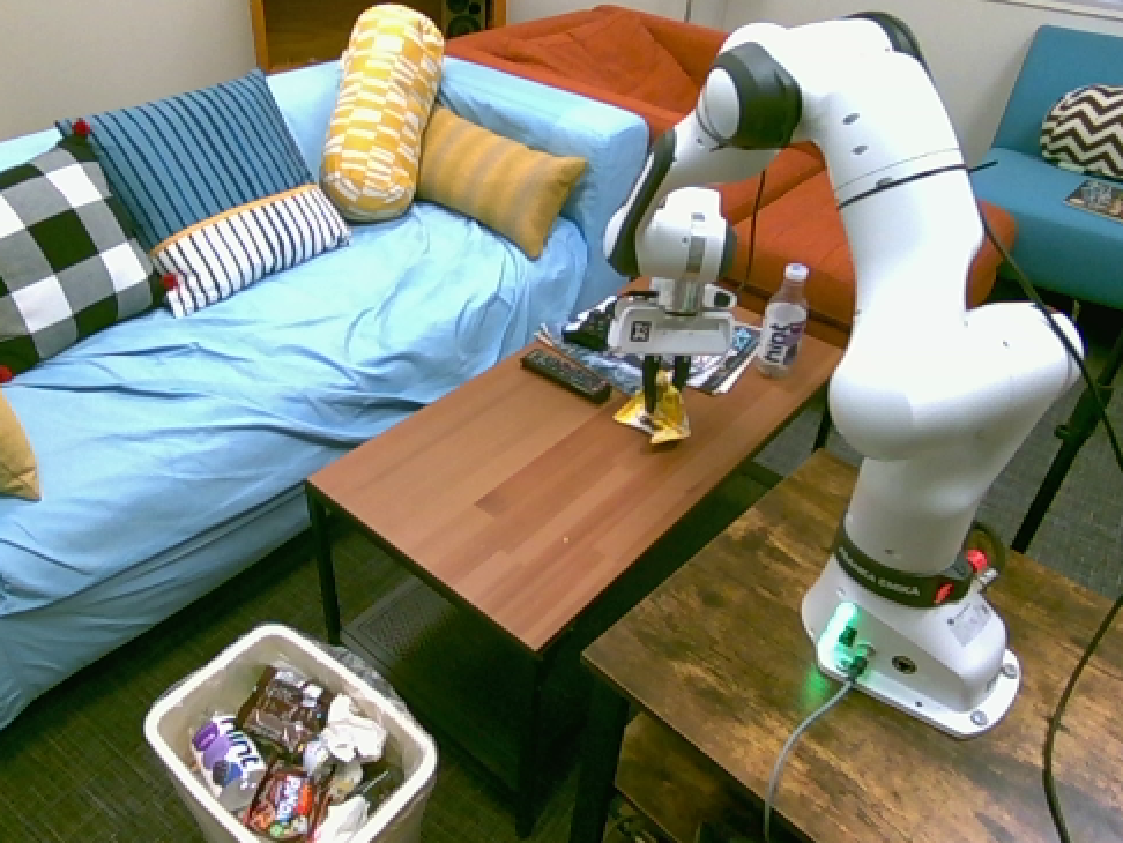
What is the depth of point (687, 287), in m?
1.347
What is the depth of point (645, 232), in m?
1.217
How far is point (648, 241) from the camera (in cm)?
123.2
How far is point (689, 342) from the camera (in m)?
1.404
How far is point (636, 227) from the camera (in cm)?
121.0
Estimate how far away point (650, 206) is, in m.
1.172
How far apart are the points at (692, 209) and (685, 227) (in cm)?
5.9
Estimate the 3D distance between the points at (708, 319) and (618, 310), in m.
0.147
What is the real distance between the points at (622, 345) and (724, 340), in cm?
17.1
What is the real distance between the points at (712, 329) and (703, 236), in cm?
21.3
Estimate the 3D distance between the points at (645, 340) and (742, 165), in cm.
37.5
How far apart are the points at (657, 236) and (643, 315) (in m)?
0.164
